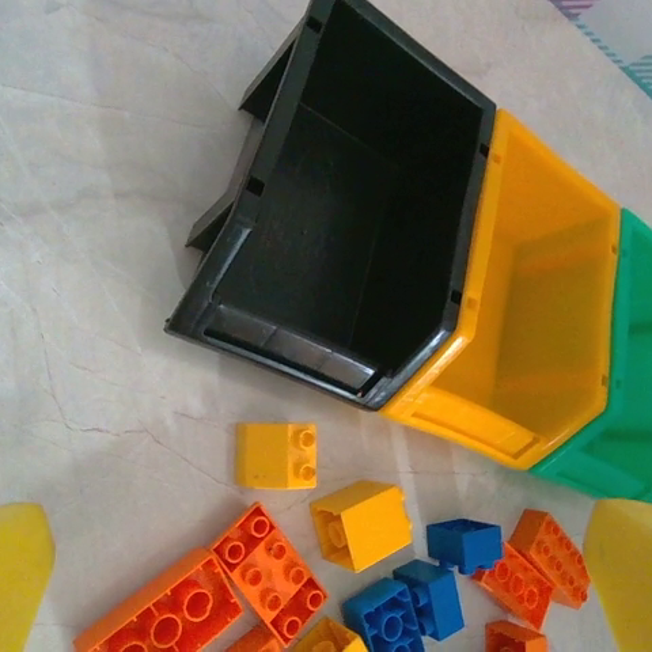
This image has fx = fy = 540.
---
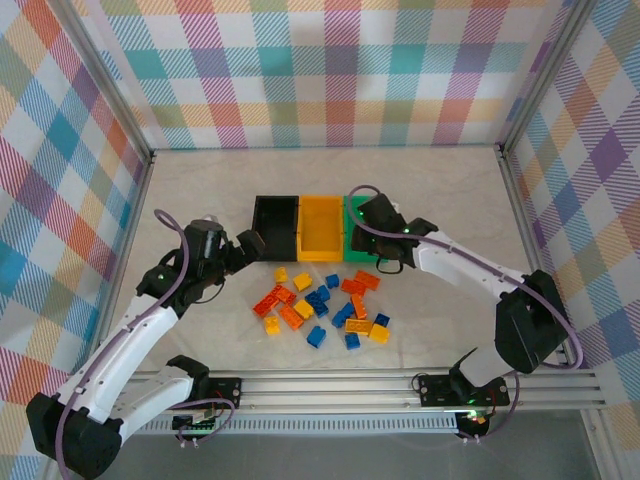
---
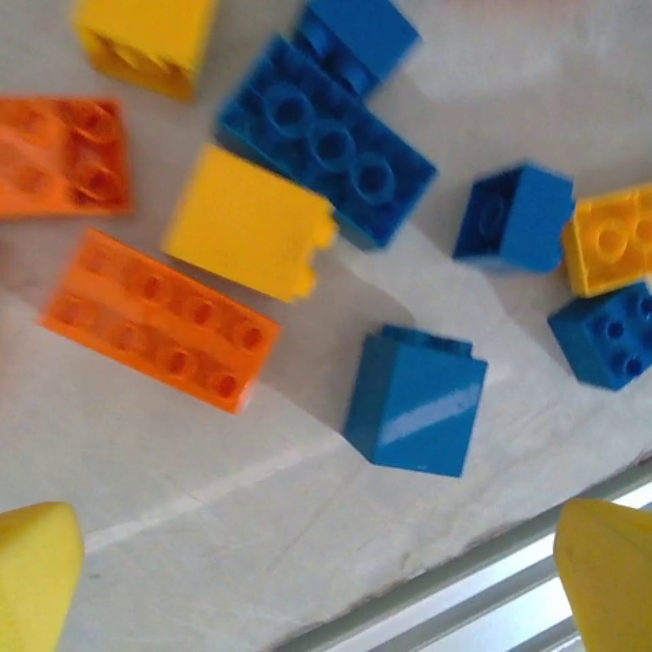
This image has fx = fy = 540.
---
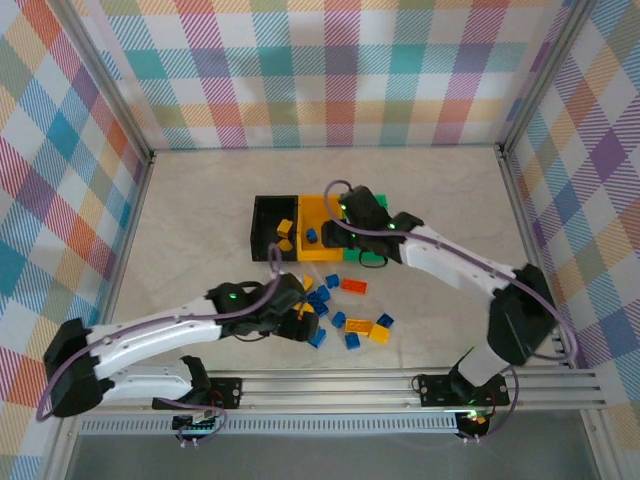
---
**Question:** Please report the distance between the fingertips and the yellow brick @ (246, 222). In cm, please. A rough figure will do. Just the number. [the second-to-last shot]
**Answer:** 9

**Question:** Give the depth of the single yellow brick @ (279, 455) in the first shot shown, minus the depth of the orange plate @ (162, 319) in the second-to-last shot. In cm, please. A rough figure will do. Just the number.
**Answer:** 10

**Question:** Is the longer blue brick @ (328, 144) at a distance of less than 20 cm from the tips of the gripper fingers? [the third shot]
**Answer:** Yes

